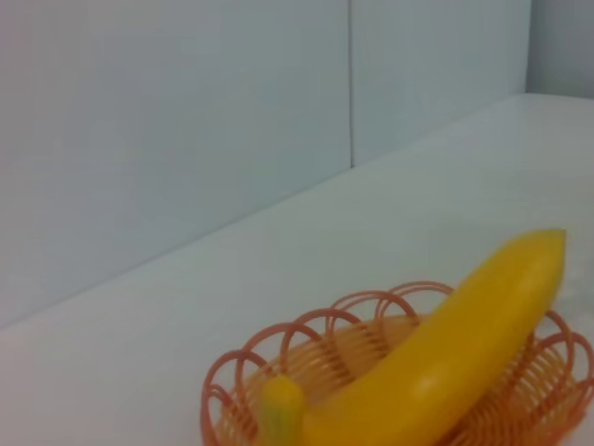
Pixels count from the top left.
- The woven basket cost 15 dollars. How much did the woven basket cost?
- 15 dollars.
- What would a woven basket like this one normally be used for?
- Holding fruit, bread or snacks.
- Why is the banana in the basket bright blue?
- It isn't blue; it's yellow.
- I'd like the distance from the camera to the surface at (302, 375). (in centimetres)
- Somewhere near 34.3 cm.
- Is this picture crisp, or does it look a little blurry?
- It looks a little soft and blurry.
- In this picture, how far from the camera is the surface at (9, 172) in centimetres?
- It's about 43.1 cm away.
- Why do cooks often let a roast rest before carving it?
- Resting helps the meat keep more of its juices when it is cut.
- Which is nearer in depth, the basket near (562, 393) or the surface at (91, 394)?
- Looks like the basket near (562, 393).
